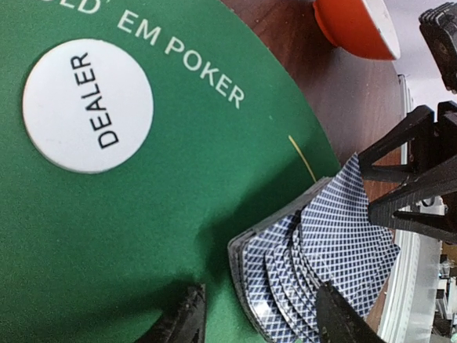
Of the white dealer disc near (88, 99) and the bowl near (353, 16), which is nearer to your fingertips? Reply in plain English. The white dealer disc is nearer.
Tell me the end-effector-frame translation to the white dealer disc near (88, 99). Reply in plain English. Shift 5.7 cm left, 7.5 cm up and 1.1 cm forward.
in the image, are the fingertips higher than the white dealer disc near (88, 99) No.
